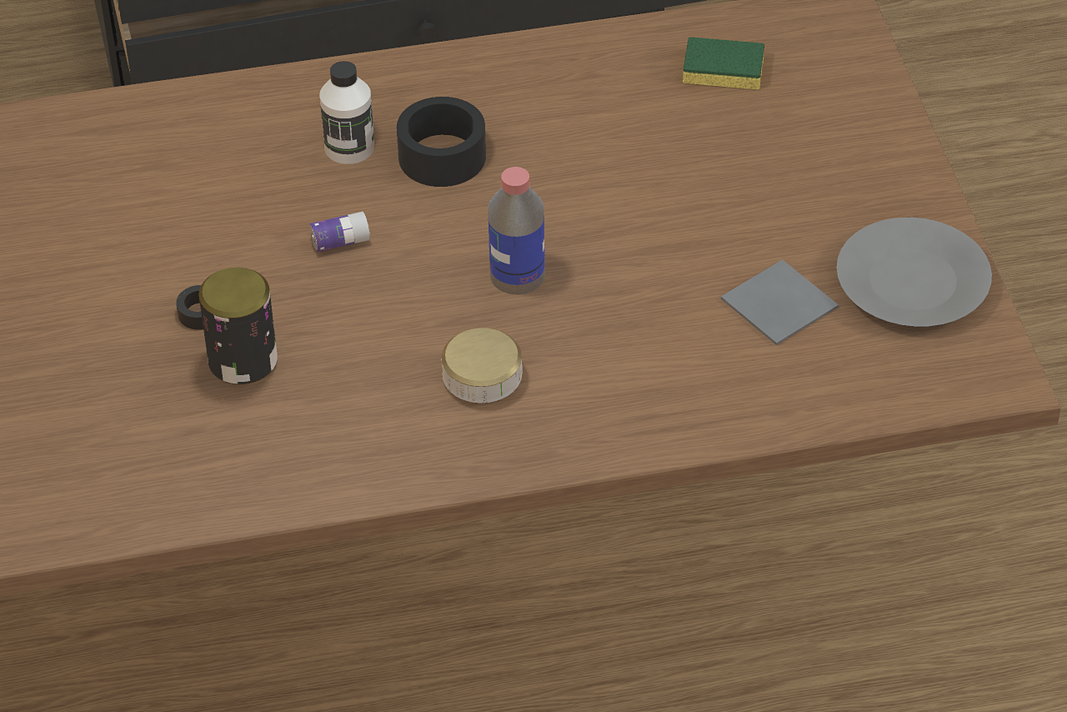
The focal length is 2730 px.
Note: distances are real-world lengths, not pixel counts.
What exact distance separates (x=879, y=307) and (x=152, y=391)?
31.02 inches

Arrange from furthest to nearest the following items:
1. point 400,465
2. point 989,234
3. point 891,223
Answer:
point 989,234 → point 891,223 → point 400,465

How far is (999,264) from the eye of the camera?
389.8cm

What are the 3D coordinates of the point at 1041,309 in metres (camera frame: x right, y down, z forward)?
(0.714, -0.065, 3.835)

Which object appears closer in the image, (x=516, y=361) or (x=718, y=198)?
(x=516, y=361)

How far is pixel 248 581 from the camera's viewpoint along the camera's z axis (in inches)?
138.42

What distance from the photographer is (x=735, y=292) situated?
298.9cm

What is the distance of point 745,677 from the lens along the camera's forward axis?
11.165 ft

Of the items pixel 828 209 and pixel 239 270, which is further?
pixel 828 209

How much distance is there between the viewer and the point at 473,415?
2.873m

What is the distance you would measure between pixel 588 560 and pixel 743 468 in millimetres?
723

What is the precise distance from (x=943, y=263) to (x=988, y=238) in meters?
0.944

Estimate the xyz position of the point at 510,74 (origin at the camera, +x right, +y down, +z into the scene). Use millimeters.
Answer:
(-27, -335, 3247)

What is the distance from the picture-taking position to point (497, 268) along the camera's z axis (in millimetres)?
2979

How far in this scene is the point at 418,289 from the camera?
3002mm

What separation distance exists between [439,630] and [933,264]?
844 mm

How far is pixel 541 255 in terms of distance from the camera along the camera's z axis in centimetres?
297.4
